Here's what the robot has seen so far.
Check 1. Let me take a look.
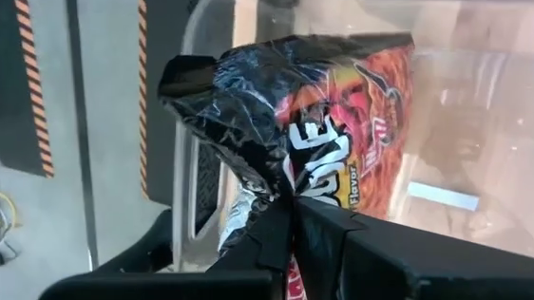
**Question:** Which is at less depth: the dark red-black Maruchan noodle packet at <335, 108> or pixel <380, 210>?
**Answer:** The dark red-black Maruchan noodle packet at <335, 108>

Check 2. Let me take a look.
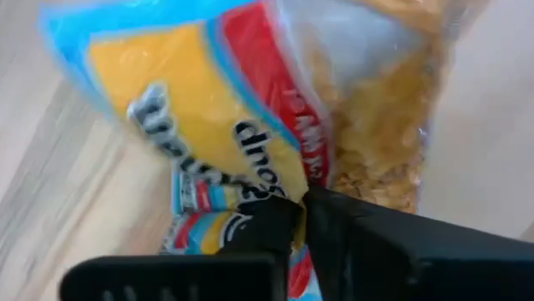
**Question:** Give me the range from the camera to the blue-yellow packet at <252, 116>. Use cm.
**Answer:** 9.7 cm

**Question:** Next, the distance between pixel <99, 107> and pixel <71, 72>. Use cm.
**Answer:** 1.6 cm

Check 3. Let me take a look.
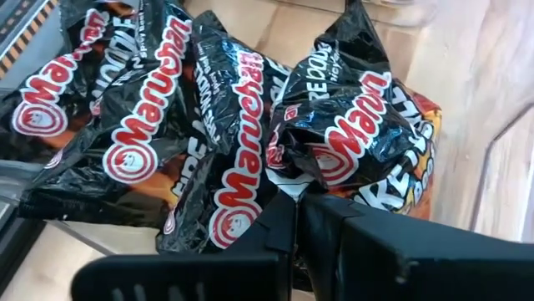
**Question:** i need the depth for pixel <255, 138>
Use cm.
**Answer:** 13.0 cm

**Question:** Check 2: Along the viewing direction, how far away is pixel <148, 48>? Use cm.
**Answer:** 9.3 cm

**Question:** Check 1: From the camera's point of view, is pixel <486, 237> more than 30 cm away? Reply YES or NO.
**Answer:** NO

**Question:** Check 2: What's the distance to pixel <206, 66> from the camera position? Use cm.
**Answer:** 9.3 cm

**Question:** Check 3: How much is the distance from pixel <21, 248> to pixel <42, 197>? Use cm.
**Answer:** 13.2 cm

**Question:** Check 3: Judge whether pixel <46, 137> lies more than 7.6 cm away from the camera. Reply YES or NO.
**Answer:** YES

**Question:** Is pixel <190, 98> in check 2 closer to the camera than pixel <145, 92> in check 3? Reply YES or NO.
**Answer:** YES

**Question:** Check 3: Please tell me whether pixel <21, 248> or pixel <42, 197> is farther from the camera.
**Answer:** Pixel <21, 248>

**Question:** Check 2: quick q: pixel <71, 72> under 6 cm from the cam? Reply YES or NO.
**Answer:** NO

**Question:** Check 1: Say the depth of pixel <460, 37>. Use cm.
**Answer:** 17.9 cm

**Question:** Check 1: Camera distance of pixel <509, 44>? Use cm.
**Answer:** 17.0 cm

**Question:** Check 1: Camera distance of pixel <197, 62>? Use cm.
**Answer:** 11.3 cm

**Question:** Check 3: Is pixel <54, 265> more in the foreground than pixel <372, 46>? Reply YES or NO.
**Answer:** NO

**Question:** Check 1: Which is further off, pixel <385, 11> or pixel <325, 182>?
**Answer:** Pixel <385, 11>

